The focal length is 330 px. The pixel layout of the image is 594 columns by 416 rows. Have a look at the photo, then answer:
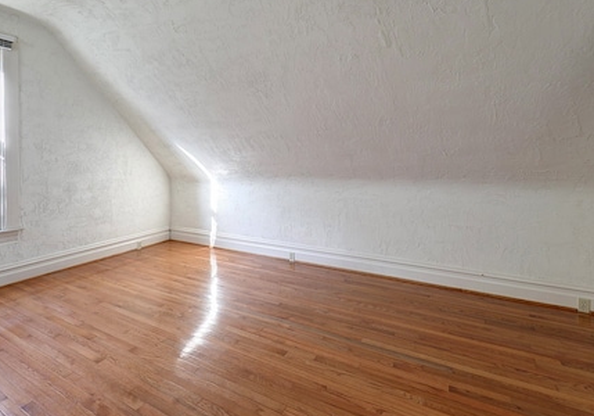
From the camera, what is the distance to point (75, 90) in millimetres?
3357

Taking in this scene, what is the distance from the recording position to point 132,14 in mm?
2485

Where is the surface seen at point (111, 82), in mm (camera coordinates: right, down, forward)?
(-2045, -1386, 3384)

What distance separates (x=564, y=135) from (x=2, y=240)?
4.76 m

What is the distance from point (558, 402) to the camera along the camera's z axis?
70.6 inches

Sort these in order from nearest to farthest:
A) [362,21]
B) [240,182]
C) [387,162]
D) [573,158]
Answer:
1. [362,21]
2. [573,158]
3. [387,162]
4. [240,182]

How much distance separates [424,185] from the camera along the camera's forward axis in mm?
3263

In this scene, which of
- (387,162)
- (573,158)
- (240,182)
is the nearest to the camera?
(573,158)

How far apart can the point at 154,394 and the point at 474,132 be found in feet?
8.98

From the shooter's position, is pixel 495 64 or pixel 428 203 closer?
pixel 495 64

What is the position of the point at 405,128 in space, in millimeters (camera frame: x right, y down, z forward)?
(875, -674, 2764)

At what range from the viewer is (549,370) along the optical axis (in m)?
2.04

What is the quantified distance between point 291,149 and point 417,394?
7.48 ft

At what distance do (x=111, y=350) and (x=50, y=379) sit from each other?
1.11ft

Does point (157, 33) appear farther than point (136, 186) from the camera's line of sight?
No

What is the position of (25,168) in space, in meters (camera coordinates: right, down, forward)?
(-2.68, -0.40, 3.04)

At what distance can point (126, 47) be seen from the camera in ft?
9.31

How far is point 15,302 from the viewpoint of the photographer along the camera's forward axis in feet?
8.75

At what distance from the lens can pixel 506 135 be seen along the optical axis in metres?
2.58

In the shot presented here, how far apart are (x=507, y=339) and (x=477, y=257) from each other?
0.92m

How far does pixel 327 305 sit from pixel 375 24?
6.97 ft

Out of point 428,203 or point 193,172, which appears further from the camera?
point 193,172

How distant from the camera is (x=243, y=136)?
341 cm
